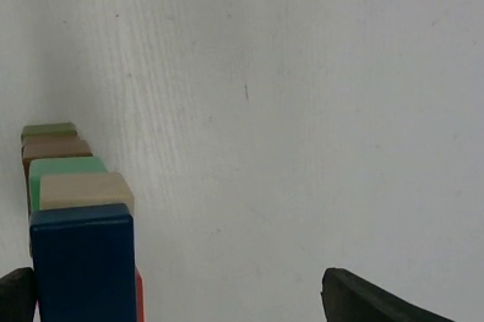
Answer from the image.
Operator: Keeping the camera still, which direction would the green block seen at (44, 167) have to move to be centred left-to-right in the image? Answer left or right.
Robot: Right.
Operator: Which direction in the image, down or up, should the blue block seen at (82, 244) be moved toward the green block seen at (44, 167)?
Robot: Up.
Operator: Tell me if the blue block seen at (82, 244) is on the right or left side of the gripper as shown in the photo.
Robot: Left.
